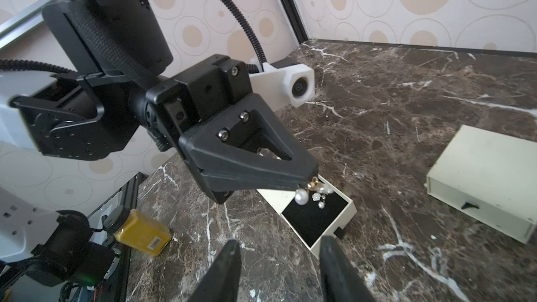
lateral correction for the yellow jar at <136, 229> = left
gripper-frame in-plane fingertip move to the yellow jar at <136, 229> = 10.0 in to the left / 8.6 in down
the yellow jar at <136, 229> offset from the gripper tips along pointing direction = 7.3 in
